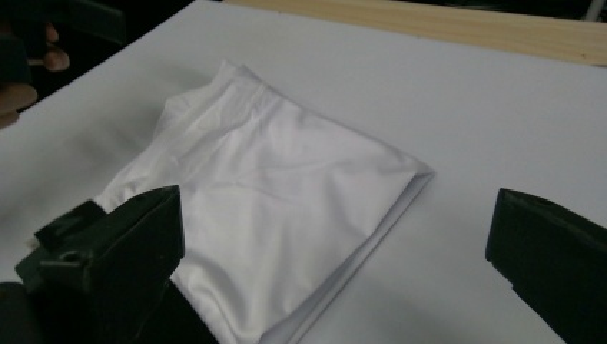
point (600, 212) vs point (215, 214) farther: Point (215, 214).
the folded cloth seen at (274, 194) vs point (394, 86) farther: Point (394, 86).
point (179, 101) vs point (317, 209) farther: Point (179, 101).
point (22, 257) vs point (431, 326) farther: Point (22, 257).
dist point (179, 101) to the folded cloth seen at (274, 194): 15.5cm.
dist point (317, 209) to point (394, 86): 13.3cm.
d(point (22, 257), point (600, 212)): 39.2cm.
